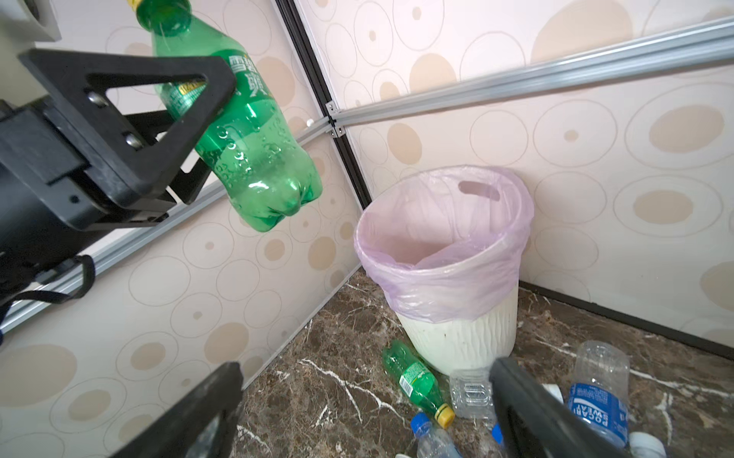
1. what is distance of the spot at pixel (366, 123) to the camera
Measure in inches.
27.0
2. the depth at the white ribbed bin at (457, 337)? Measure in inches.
15.9
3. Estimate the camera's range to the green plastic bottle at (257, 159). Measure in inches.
6.4
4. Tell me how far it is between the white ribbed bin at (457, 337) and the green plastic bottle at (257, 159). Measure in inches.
14.9
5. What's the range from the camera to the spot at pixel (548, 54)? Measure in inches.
14.0
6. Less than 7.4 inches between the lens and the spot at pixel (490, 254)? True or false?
False.
